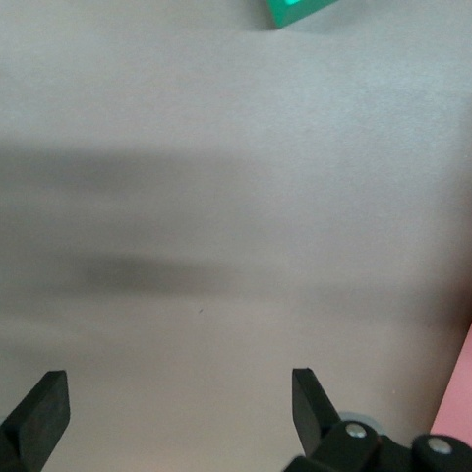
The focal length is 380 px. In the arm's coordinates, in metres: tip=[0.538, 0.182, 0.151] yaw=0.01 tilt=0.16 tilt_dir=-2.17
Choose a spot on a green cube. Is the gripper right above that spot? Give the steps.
Green cube: at (287, 17)
Going straight down, the gripper lands at: (208, 264)
Gap right in the image: about 0.054 m
Gap up in the image: about 0.174 m
Image right, in the arm's axes = (cos(yaw), sin(yaw)) = (cos(0.01), sin(0.01)) = (1.000, 0.010)
Image up, in the arm's axes = (-sin(yaw), cos(yaw)) = (-0.010, 1.000)
Move = gap right * image right + gap up * image up = 0.054 * (1.000, 0.010) + 0.174 * (-0.010, 1.000) = (0.052, 0.175) m
Target = tip + move = (0.538, 0.182) + (0.052, 0.175) = (0.590, 0.357) m
Distance to move = sqrt(0.052^2 + 0.175^2) = 0.183 m
Lined up (within 0.02 m)? 0.183 >= 0.02, so no
